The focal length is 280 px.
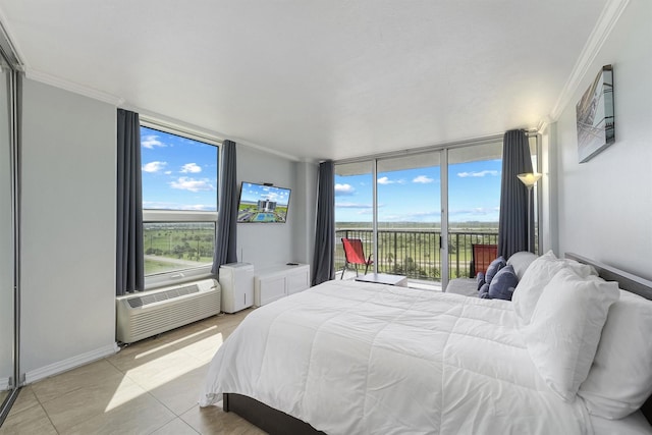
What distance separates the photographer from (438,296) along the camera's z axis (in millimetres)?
2090

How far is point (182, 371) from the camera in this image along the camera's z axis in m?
2.31

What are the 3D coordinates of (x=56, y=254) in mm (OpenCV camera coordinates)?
(-2246, 306, 2297)

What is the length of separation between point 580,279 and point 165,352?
317cm

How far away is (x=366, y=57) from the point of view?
6.45ft

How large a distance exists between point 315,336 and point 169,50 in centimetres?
210

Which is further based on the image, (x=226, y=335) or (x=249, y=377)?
(x=226, y=335)

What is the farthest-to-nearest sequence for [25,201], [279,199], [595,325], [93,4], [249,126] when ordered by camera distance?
[279,199] → [249,126] → [25,201] → [93,4] → [595,325]

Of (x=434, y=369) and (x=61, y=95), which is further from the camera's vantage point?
(x=61, y=95)

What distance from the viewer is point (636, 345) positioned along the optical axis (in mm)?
921

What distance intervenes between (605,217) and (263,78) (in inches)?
104

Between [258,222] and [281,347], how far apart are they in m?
3.16

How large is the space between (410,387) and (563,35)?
2.26 meters

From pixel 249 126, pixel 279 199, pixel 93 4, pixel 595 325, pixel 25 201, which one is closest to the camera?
pixel 595 325

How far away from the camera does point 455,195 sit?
169 inches

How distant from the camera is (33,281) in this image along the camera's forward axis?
85.7 inches

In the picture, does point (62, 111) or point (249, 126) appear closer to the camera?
point (62, 111)

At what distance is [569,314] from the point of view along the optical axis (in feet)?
3.49

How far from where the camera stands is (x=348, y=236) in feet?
18.5

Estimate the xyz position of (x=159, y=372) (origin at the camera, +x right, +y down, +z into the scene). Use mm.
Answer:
(-1381, 1284, 2285)

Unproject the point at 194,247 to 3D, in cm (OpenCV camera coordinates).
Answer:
(-176, 39, 368)

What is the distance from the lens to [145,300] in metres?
2.92

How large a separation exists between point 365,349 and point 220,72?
2.23 metres
